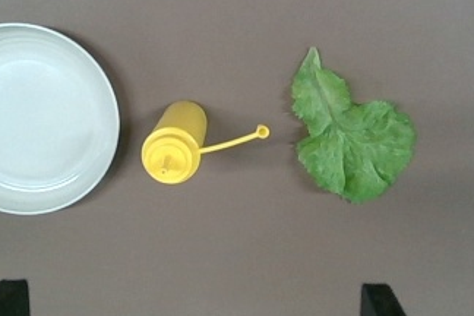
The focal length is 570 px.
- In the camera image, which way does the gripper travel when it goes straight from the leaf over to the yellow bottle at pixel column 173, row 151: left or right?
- left
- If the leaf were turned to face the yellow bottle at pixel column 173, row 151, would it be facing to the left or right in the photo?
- left
